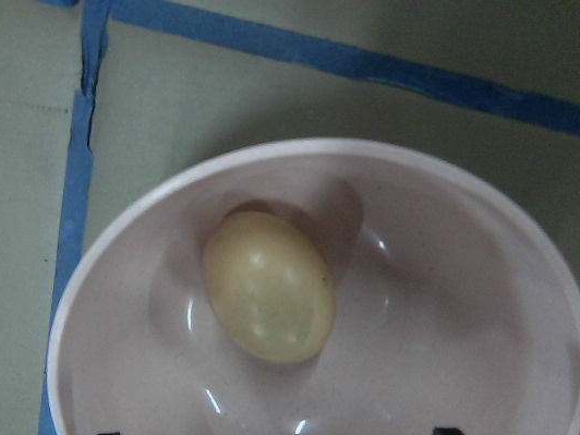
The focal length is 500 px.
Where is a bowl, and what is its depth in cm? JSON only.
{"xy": [455, 333], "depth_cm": 17.9}
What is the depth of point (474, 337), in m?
0.17
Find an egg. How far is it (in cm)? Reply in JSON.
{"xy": [268, 282], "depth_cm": 17.0}
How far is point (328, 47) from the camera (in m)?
0.17
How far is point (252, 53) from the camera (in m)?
0.17
